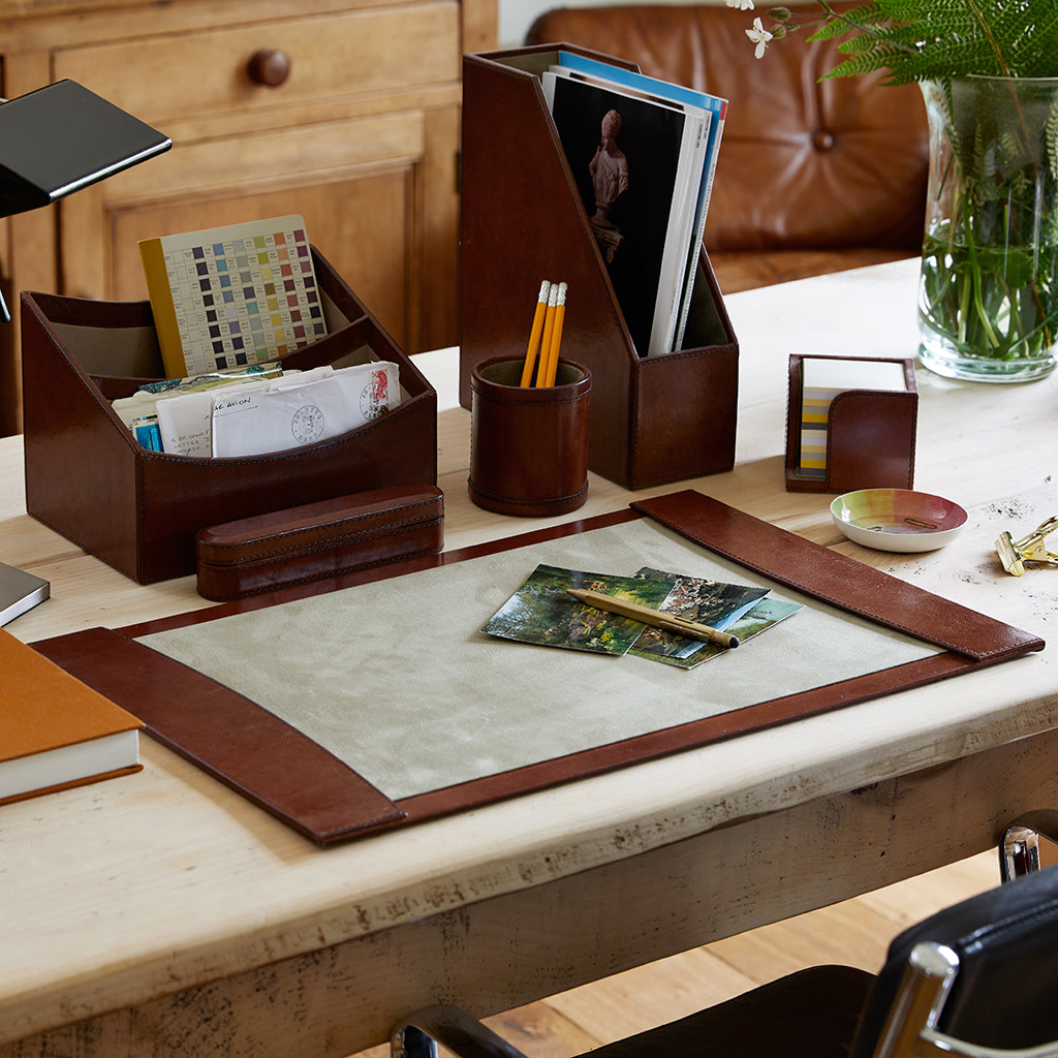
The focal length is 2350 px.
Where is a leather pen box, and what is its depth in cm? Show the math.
Position in the image: (317, 540)
Edges: (196, 568), (442, 511)
Span in the image = √((442 − 196)² + (568 − 511)²) = 253 px
Physical span ≈ 18.6 cm
Depth = focal length × physical span / span in the image = 2350 × 18.6 / 253 = 172.8 cm
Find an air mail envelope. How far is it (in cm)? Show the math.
Position in the image: (302, 409)
Edges: (213, 433), (399, 384)
Span in the image = √((399 − 213)² + (433 − 384)²) = 192 px
Physical span ≈ 14.6 cm
Depth = focal length × physical span / span in the image = 2350 × 14.6 / 192 = 178.7 cm
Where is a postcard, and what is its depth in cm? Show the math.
Position in the image: (572, 616)
Edges: (481, 628), (663, 601)
Span in the image = √((663 − 481)² + (628 − 601)²) = 184 px
Physical span ≈ 13.1 cm
Depth = focal length × physical span / span in the image = 2350 × 13.1 / 184 = 167.3 cm
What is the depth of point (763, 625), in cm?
166.6
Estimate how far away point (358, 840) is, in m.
1.430
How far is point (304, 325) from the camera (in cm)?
190.6
